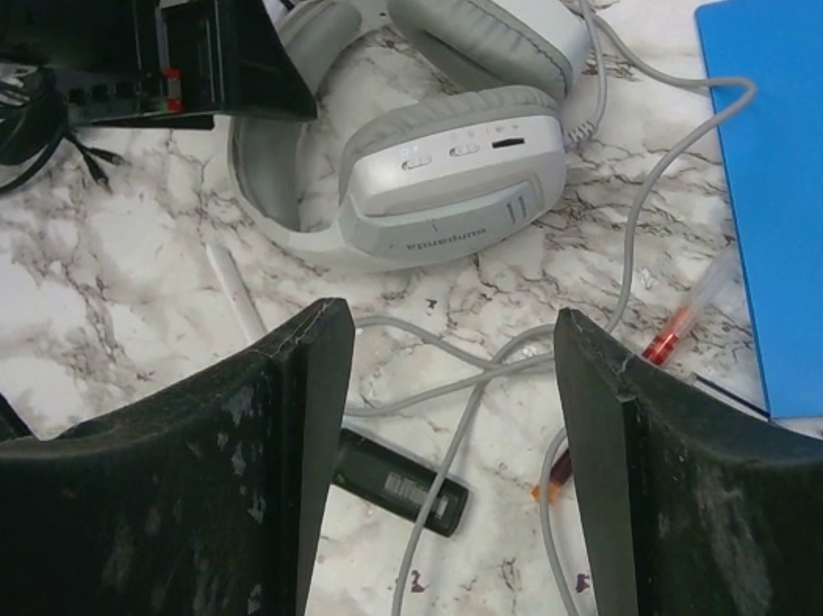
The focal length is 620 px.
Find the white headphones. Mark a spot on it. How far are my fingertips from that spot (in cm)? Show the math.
Where the fingertips would meet: at (442, 325), depth ≈ 14.9 cm
White headphones: at (449, 174), depth ≈ 25.6 cm
Forward = object depth - fingertip depth = 25.6 - 14.9 = 10.7 cm
Right of the fingertips ≈ -0.1 cm
Down from the fingertips ≈ -4.9 cm
Distance = sqrt(forward^2 + right^2 + down^2) = sqrt(10.7^2 + (-0.1)^2 + (-4.9)^2) = 11.8 cm
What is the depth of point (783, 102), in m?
0.304
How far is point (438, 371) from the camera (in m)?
0.324
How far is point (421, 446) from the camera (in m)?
0.313
